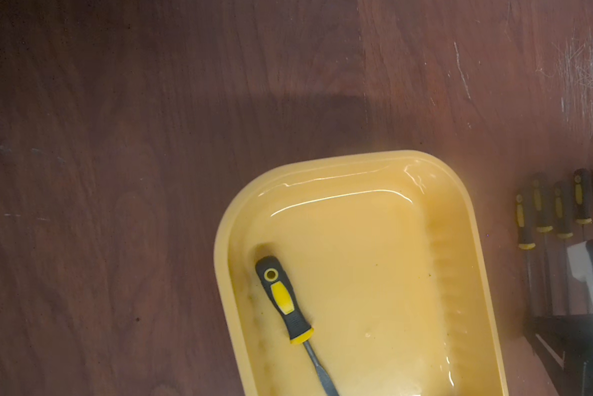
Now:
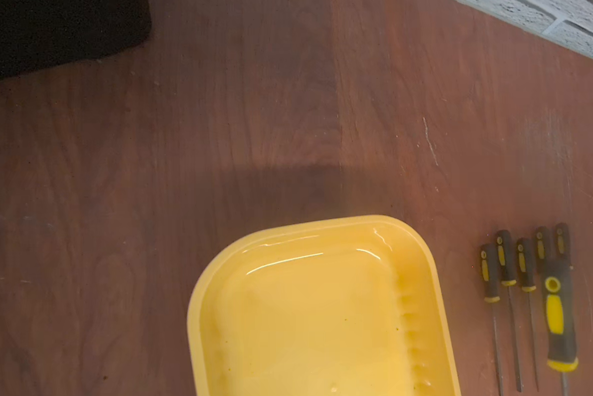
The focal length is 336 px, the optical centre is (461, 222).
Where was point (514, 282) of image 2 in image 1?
[551, 228]
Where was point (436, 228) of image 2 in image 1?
[469, 169]
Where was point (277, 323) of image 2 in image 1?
[308, 267]
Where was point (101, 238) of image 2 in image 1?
[116, 174]
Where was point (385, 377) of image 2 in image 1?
[419, 323]
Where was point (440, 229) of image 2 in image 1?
[473, 170]
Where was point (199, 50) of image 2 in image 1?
out of view
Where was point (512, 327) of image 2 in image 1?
[546, 275]
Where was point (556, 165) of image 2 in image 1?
out of view
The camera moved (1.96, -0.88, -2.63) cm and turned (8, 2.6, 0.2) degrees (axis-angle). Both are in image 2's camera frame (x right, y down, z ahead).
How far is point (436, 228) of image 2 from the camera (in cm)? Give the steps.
Same point in image 1: (469, 169)
Lens distortion: small
Without the rotation = (469, 169) rotated by (-8, -2.6, -0.2) degrees = (454, 216)
Shift in x = 454 - 436 = 18 px
Pixels from centre = 454 - 461 = -7 px
Depth = (focal length * move right - pixels from centre * move ahead) / shift = (336 * 1.96 - (-7) * (-2.63)) / 18 = (658.56 - 18.41) / 18 = 640.15 / 18 = 35.6 cm
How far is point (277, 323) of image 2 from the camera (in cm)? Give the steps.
Same point in image 1: (308, 267)
Lens distortion: small, but non-square pixels can throw off triangulation
Depth by eye ~ 26.7 cm
